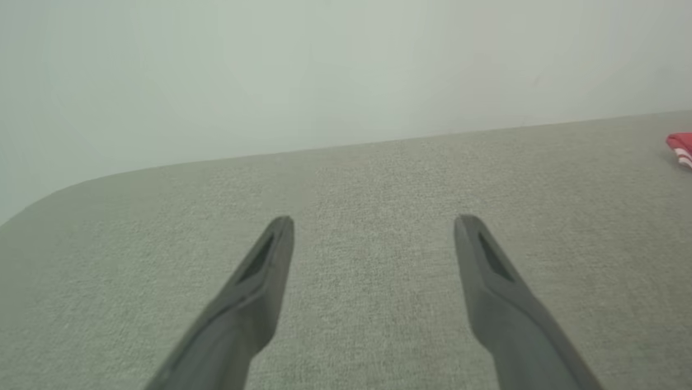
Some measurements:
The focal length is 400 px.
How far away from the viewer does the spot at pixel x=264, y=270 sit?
The camera sees the spot at pixel x=264, y=270 at a depth of 3.4in.
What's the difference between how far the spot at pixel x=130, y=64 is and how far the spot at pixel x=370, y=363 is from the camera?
The additional distance from the camera to the spot at pixel x=130, y=64, beyond the spot at pixel x=370, y=363, is 14.0in.
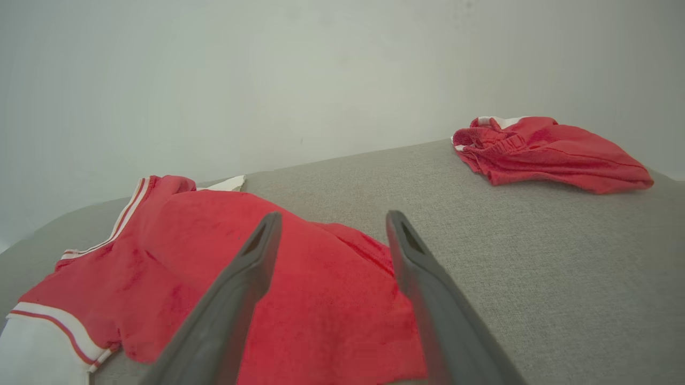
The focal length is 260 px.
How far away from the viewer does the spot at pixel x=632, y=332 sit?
The camera sees the spot at pixel x=632, y=332 at a depth of 5.9in.
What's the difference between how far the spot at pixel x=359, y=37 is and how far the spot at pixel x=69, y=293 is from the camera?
The additional distance from the camera to the spot at pixel x=359, y=37, beyond the spot at pixel x=69, y=293, is 11.5in.
